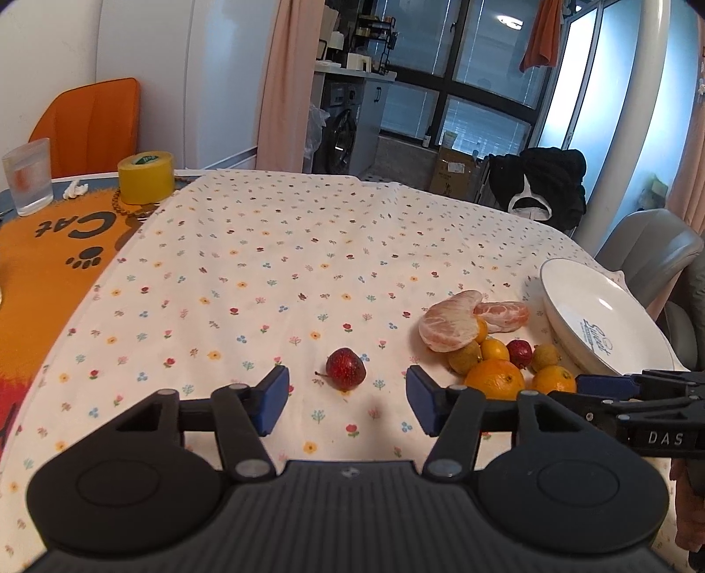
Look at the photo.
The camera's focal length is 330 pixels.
I want the depth gap: how far behind the spot at 615,158 is the spot at 597,173, in mm? 155
I want the depth gap: how far behind the spot at 246,84 is the spot at 557,115, in mm? 800
I want the depth gap: how far behind the spot at 194,86 is the spot at 554,90, in mm? 1067
what depth is the spot at 331,279 at
Use mm. 284
